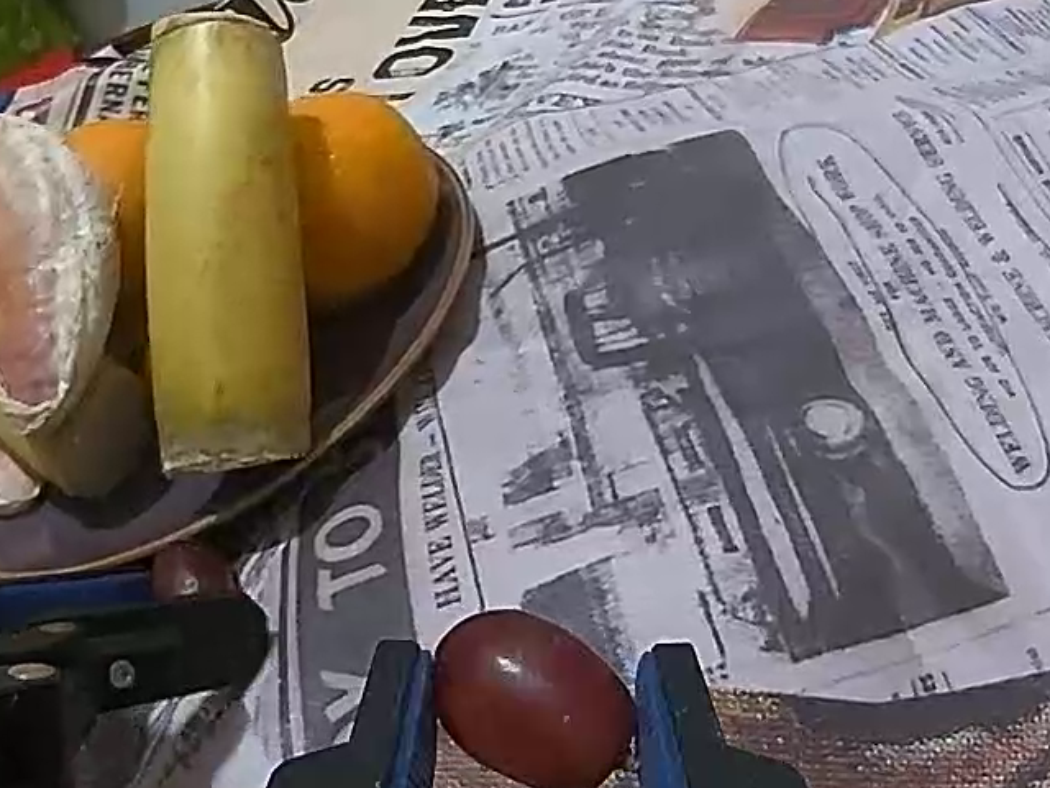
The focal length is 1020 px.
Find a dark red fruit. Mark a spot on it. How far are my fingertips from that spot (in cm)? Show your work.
Where the fingertips would meet: at (530, 712), depth ≈ 12.9 cm
Dark red fruit: at (530, 695), depth ≈ 11.5 cm
Ahead = object depth − fingertip depth = 11.5 − 12.9 = -1.4 cm
Right of the fingertips ≈ 0.0 cm
Down from the fingertips ≈ -0.6 cm
Straight-line distance = √(ahead² + right² + down²) = √((-1.4)² + 0.0² + (-0.6)²) = 1.5 cm
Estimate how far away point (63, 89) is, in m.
0.498
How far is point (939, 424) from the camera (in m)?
0.203
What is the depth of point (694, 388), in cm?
21.9
